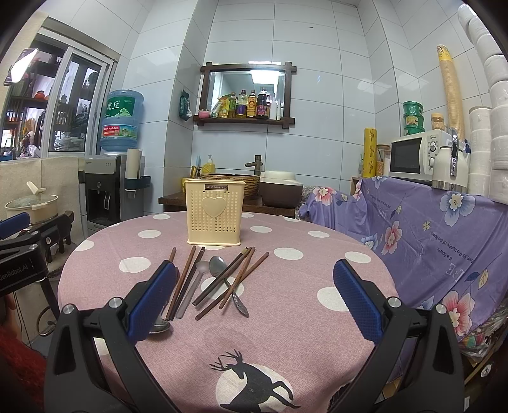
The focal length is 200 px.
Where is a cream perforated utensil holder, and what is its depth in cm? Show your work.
Pixel: (215, 212)
Opposite edges: (187, 211), (241, 213)
Size in pixels = √((241 − 187)² + (213 − 211)²) = 54 px
Physical size ≈ 12.8 cm
Distance = focal length × physical size ÷ size in pixels = 200 × 12.8 ÷ 54 = 47.4 cm
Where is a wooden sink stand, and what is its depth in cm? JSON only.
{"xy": [175, 201], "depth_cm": 105.5}
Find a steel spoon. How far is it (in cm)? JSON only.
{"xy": [226, 281], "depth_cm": 29.9}
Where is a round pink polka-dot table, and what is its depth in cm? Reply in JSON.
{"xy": [317, 333], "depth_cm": 19.1}
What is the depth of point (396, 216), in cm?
71.5
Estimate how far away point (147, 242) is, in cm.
42.9
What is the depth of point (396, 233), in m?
0.681
